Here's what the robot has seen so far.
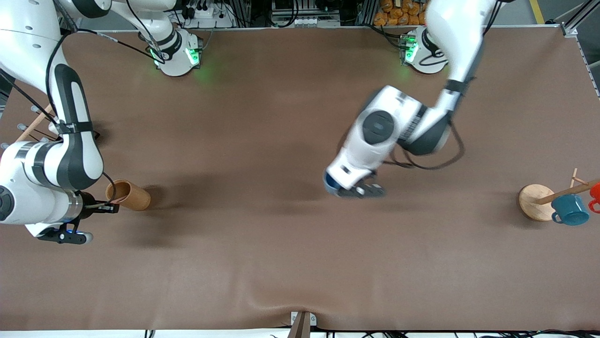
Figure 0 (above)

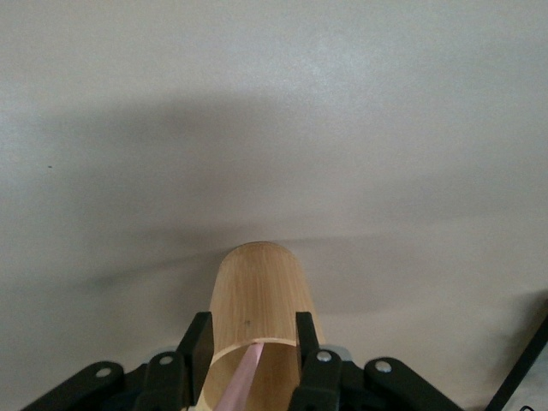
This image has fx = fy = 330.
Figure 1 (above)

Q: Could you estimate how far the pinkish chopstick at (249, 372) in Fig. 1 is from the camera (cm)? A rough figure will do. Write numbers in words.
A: Nineteen centimetres.
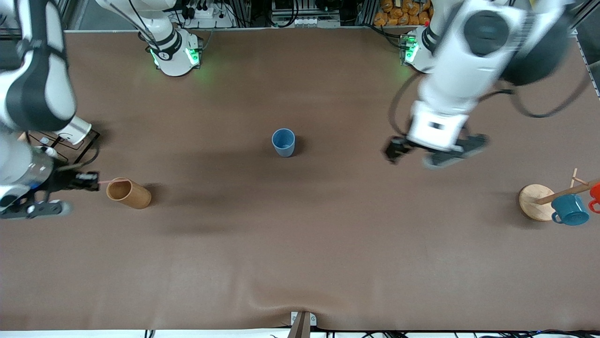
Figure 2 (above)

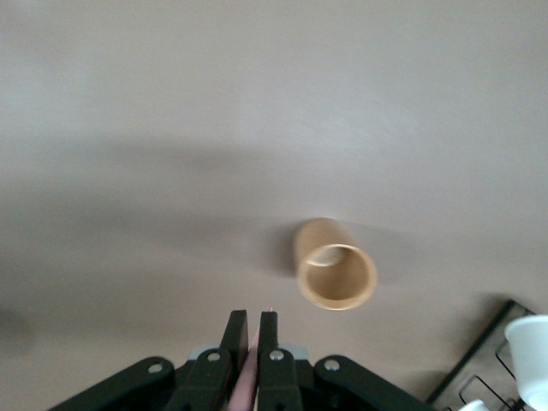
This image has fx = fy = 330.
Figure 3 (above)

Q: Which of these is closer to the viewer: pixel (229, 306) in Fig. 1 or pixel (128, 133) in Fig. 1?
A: Pixel (229, 306) in Fig. 1.
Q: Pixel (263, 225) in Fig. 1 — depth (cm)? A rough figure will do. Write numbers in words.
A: Thirty centimetres.
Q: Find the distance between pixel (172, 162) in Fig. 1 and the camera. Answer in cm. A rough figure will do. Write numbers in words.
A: Twenty-seven centimetres.
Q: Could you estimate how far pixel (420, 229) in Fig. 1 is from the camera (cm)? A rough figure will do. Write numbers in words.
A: Thirty centimetres.
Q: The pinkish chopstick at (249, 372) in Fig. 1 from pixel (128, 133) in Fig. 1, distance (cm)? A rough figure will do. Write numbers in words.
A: Twenty centimetres.
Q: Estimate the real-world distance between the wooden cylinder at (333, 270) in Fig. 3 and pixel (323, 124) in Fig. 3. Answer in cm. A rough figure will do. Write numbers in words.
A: Twenty centimetres.
